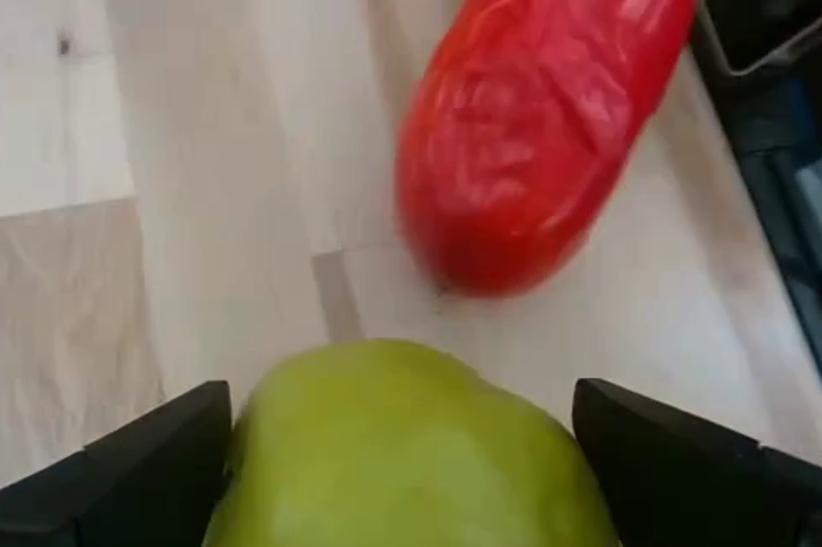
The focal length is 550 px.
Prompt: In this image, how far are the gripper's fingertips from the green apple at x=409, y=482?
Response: roughly 3.1 cm

